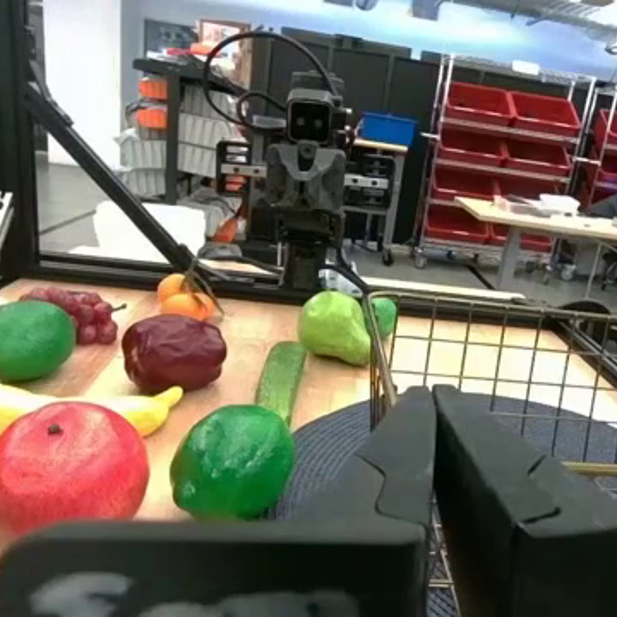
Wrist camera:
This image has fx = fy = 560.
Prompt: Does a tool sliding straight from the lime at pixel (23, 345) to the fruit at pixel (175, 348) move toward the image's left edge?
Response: No

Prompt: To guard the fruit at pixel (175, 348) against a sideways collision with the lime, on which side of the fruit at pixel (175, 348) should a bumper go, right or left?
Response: Left

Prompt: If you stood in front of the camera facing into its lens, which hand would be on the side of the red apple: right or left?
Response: Right

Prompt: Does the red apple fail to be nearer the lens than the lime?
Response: No

